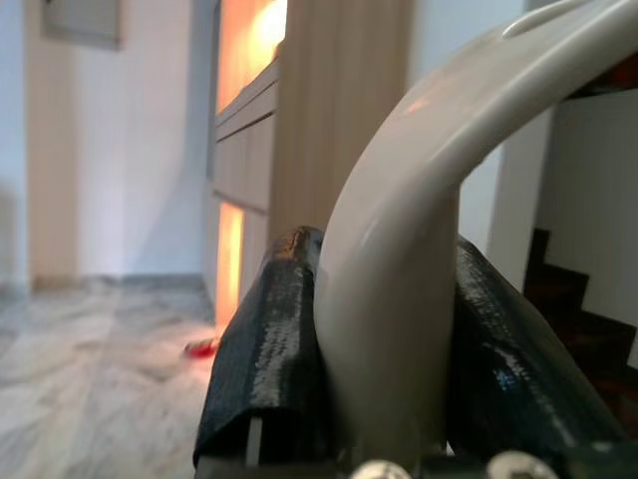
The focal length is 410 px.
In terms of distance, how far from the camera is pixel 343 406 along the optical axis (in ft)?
0.212

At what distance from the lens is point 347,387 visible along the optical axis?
6.4 cm

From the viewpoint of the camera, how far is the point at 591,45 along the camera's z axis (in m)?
0.072

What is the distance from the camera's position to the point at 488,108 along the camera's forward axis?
80 millimetres

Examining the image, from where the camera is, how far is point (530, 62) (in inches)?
3.03

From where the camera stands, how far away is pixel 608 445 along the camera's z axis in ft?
0.241

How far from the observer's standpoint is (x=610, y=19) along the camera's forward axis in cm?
6.9
